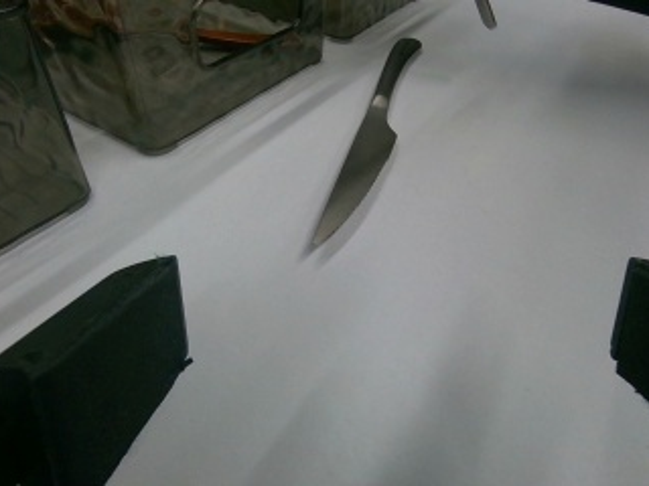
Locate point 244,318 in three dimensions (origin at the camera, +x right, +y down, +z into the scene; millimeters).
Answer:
(-28, 27, 160)

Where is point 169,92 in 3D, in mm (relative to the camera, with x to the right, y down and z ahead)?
(-70, -68, 204)

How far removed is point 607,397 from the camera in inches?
5.72

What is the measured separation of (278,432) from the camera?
0.436ft

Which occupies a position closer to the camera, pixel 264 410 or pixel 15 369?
pixel 15 369

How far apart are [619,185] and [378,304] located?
0.555ft

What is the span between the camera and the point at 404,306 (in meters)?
0.168

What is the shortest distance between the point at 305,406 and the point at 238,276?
2.28 inches

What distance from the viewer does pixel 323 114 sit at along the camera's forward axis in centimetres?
25.8

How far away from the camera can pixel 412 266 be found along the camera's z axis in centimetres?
18.2

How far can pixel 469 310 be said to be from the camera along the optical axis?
0.552 ft

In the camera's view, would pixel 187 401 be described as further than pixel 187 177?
No

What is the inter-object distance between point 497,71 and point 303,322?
26.2 cm

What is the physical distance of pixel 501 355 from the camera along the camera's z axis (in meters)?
0.155

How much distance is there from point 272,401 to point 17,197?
119 millimetres

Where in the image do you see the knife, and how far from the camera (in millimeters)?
(359, 150), 225 millimeters

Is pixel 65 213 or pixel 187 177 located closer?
pixel 65 213

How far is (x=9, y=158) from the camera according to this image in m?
0.159
